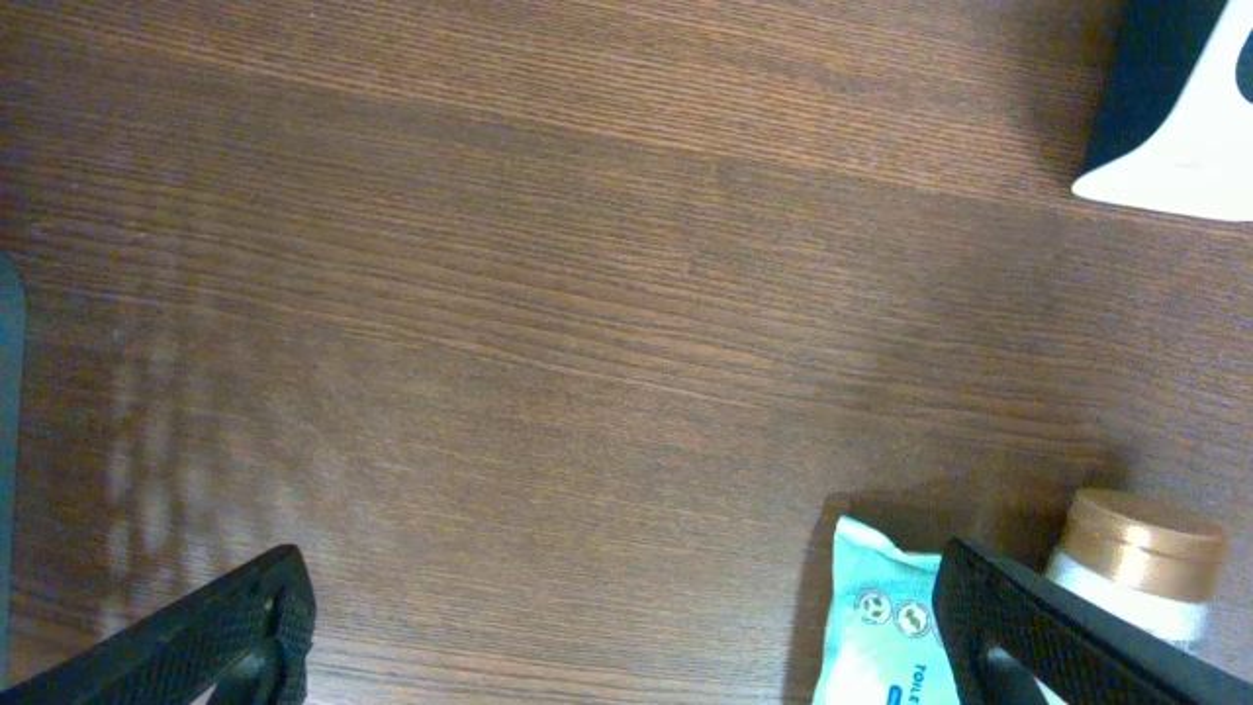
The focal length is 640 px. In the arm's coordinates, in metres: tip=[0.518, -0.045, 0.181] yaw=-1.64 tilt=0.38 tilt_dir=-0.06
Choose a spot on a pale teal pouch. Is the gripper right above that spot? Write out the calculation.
Pale teal pouch: pixel (885, 662)
Where the gripper would land: (628, 395)
Offset right in the picture ≈ 0.110 m
Offset up in the picture ≈ -0.110 m
Picture right, in the arm's axes = (cos(yaw), sin(yaw)) = (cos(-1.64), sin(-1.64)) = (-0.069, -0.998)
Picture up, in the arm's axes = (-sin(yaw), cos(yaw)) = (0.998, -0.069)
Move = offset right × picture right + offset up × picture up = 0.110 × (-0.069, -0.998) + (-0.110) × (0.998, -0.069) = (-0.117, -0.102) m
New position = tip + move = (0.518, -0.045) + (-0.117, -0.102) = (0.401, -0.147) m
Distance to move = √((-0.117)² + (-0.102)²) = 0.155 m
Lined up (within 0.02 m)? 0.155 ≥ 0.02, so no
